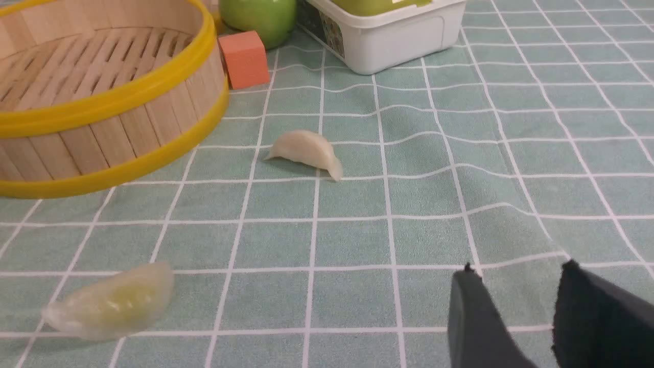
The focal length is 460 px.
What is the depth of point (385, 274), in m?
0.262
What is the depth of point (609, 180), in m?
0.313
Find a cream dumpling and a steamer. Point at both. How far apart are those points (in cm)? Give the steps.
Cream dumpling: at (306, 150), depth ≈ 32.3 cm
Steamer: at (118, 128), depth ≈ 30.6 cm
Difference across the image ≈ 12.3 cm
Depth difference = 32.3 − 30.6 = 1.7 cm
Total distance = √(difference across the image² + depth difference²) = √(12.3² + 1.7²) = 12.4 cm
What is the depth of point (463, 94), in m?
0.399
